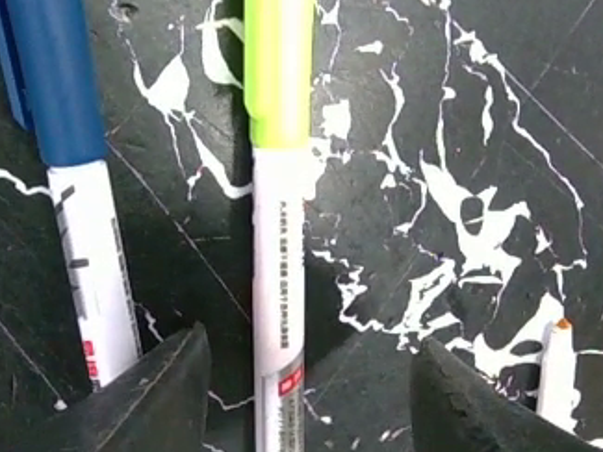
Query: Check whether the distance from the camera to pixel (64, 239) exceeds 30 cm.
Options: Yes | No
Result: No
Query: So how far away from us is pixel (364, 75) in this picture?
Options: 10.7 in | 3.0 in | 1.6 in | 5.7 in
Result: 5.7 in
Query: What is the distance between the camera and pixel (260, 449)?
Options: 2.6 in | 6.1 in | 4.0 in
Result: 6.1 in
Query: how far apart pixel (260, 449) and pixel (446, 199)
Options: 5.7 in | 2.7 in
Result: 2.7 in
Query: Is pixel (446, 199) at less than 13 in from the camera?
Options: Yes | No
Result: Yes
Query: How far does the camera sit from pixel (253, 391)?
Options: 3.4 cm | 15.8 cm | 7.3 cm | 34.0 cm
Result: 15.8 cm
